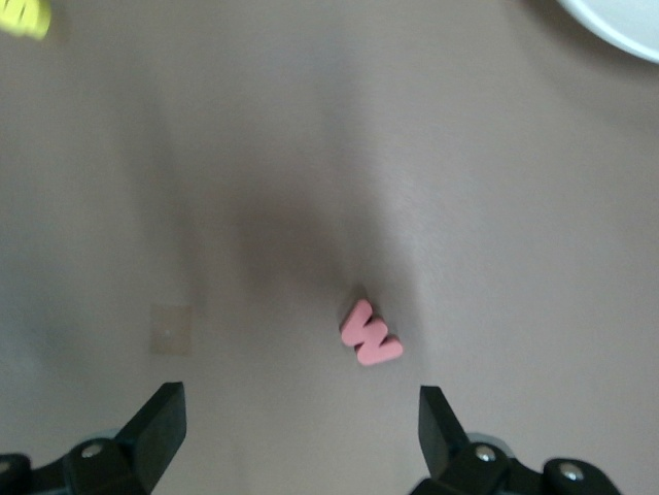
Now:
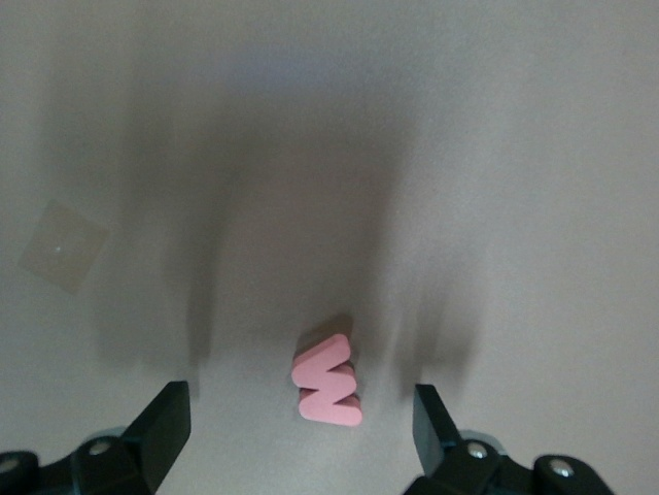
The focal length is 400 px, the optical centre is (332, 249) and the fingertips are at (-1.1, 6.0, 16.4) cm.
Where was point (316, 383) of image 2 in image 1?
[360, 336]
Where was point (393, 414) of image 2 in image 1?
[424, 334]
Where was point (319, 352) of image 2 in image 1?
[353, 316]
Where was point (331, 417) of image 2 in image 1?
[381, 355]
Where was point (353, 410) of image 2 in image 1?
[395, 345]
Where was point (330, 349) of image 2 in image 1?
[358, 312]
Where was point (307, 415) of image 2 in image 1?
[365, 361]
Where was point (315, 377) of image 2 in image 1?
[358, 333]
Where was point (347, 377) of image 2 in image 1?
[379, 325]
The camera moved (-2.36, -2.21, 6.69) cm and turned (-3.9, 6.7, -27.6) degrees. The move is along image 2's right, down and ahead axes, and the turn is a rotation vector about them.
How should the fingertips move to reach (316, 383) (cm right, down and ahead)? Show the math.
In image 1: (360, 336)
Lens distortion: small
Without the rotation = (360, 336) rotated by (3.9, -6.7, 27.6) degrees = (278, 301)
Parallax in y = 301 − 383 = -82 px
Pixels from centre = 301 − 249 = 52 px
Depth = (focal length × move down − pixels from centre × move ahead) / parallax = (400 × (-2.21) − 52 × 6.69) / (-82) = (-884 − 347.88) / (-82) = -1231.88 / (-82) = 15.0 cm
Right of the camera = (x − centre x) × depth / focal length = (316 − 332) × 15.0 / 400 = -0.6 cm
Down from the camera = (y − centre y) × depth / focal length = (383 − 249) × 15.0 / 400 = 5.0 cm
Offset = (right, down, depth) − fingertips = (-0.6, 5.0, 15.0) − (-1.1, 6.0, 16.4) = (0.5, -1.0, -1.4) cm
Would the fingertips close on that exact spot? maybe
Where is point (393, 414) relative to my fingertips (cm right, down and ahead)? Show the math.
In image 1: (424, 334)
Lens distortion: small
Without the rotation = (424, 334) rotated by (3.9, -6.7, 27.6) degrees = (335, 327)
Parallax in y = 327 − 414 = -87 px
Pixels from centre = 327 − 249 = 78 px
Depth = (focal length × move down − pixels from centre × move ahead) / parallax = (400 × (-2.21) − 78 × 6.69) / (-87) = (-884 − 521.82) / (-87) = -1405.82 / (-87) = 16.2 cm
Right of the camera = (x − centre x) × depth / focal length = (393 − 332) × 16.2 / 400 = 2.5 cm
Down from the camera = (y − centre y) × depth / focal length = (414 − 249) × 16.2 / 400 = 6.7 cm
Offset = (right, down, depth) − fingertips = (2.5, 6.7, 16.2) − (-1.1, 6.0, 16.4) = (3.6, 0.7, -0.2) cm
Would the fingertips close on that exact spot? maybe
